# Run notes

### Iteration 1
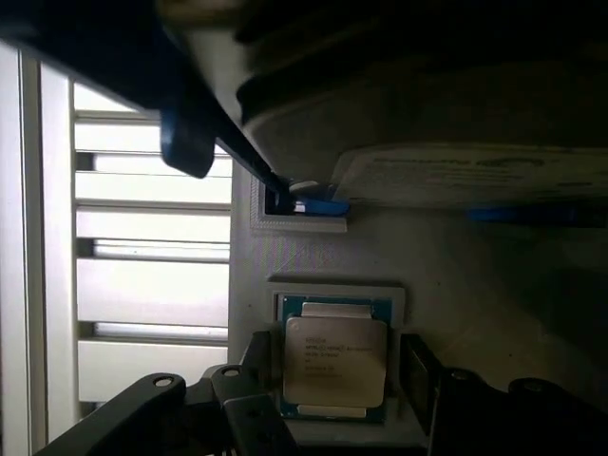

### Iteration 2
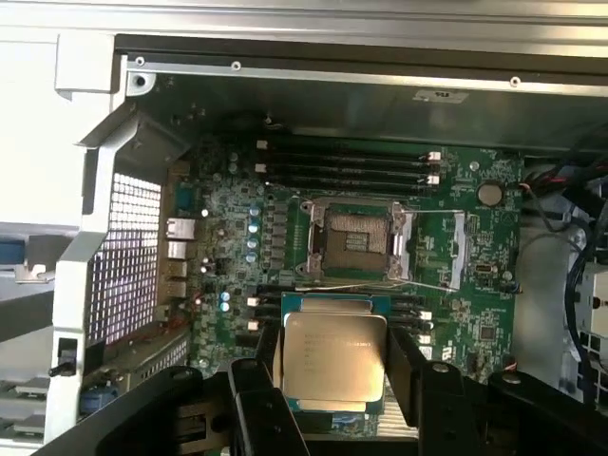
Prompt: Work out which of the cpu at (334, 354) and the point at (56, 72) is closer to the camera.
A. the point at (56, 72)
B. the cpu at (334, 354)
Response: B. the cpu at (334, 354)

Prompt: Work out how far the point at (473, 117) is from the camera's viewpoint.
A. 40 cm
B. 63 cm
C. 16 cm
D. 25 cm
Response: D. 25 cm

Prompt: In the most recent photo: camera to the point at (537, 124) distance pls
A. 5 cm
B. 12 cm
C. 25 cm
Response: C. 25 cm

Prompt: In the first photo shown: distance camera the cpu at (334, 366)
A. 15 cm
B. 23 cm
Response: A. 15 cm

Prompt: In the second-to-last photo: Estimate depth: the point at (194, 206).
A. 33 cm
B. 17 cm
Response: B. 17 cm

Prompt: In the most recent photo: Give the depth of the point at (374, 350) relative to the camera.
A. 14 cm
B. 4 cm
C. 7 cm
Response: A. 14 cm

